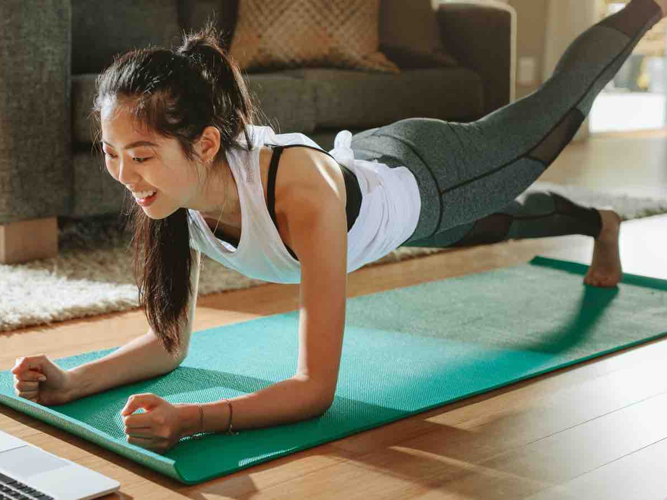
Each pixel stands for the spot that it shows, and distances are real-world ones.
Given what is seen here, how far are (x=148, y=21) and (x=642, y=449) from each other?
7.09ft

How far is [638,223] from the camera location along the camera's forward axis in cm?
296

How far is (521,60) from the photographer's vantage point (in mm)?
5000

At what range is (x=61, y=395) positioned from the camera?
4.42ft

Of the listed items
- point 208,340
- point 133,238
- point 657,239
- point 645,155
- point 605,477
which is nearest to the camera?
point 605,477

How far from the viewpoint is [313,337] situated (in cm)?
126

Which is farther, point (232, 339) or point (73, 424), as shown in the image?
point (232, 339)

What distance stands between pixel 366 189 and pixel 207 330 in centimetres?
44

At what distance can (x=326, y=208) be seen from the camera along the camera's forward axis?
4.23ft

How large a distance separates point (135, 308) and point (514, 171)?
782mm

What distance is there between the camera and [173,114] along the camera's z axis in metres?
1.19

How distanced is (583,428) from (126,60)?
779mm

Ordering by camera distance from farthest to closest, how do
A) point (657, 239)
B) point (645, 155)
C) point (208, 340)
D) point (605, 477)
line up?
point (645, 155), point (657, 239), point (208, 340), point (605, 477)

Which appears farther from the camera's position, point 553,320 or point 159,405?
point 553,320

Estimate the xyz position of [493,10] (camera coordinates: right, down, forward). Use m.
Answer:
(0.55, -0.82, 3.34)

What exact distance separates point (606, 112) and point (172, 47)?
605cm

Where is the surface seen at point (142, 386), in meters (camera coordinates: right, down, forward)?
(-0.29, 0.21, 1.45)

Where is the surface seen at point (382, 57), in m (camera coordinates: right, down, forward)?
(0.16, -0.62, 3.15)

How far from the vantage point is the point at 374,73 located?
3.05 metres

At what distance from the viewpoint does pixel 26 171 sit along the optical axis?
2214 millimetres

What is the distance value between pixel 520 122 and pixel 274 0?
144cm

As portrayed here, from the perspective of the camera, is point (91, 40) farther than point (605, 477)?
Yes

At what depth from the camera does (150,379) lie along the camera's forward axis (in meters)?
1.48
